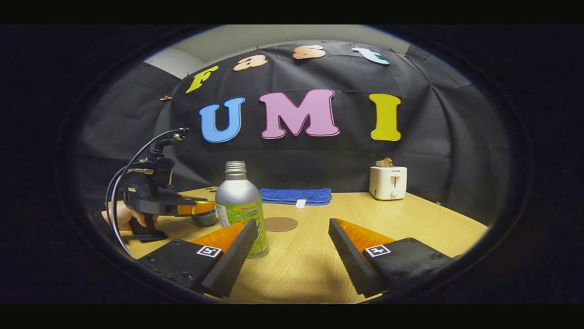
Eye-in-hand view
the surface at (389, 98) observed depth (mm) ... 475
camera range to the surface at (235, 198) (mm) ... 155
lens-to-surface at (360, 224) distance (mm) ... 294
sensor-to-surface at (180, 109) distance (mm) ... 679
